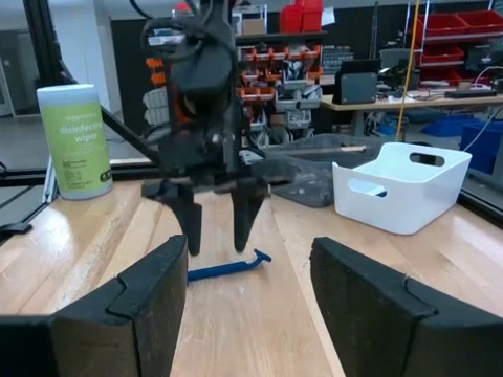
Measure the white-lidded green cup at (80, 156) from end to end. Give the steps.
Real size ~ 20.6 cm
Edge pixels: (65, 86), (89, 197)
Size in the image = sqrt((89 - 65)**2 + (197 - 86)**2) = 114 px
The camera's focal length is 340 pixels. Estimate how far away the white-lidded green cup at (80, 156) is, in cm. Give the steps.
Depth = focal length * real size / size in the image = 340 * 20.6 / 114 = 61.4 cm
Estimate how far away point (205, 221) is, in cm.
55.1
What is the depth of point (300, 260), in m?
0.427
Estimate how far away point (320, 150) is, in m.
0.664
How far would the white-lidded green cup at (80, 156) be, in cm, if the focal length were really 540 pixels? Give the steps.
Depth = focal length * real size / size in the image = 540 * 20.6 / 114 = 97.6 cm
